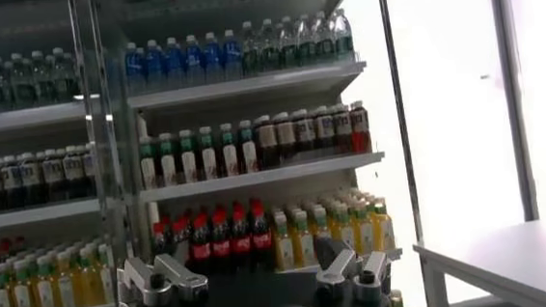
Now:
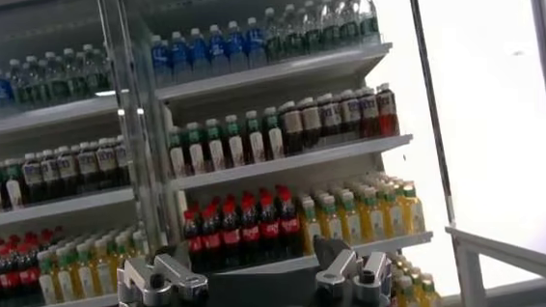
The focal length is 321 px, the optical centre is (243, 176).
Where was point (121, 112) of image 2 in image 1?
[88, 119]
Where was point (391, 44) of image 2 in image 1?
[365, 63]
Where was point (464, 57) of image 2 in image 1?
[435, 78]
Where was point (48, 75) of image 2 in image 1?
[13, 78]
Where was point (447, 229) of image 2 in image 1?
[414, 247]
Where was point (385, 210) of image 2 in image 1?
[356, 227]
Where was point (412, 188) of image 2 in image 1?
[383, 205]
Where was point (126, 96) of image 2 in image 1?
[97, 102]
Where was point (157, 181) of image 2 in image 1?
[127, 191]
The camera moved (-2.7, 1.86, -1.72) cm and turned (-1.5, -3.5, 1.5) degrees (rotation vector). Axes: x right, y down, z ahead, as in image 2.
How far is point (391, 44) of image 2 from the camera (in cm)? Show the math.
Match in image 1: (365, 63)
Lens distortion: small
Corrected for the turn = (365, 63) rotated by (1.5, 3.5, -1.5) degrees = (386, 47)
Shift in x = 386 - 391 = -5 px, too small to triangulate
Depth ≈ 118.6 cm
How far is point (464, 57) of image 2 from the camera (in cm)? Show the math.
Match in image 1: (435, 78)
Lens distortion: small
Corrected for the turn = (435, 78) rotated by (1.5, 3.5, -1.5) degrees = (462, 59)
Shift in x = 462 - 464 = -2 px, too small to triangulate
Depth ≈ 169.1 cm
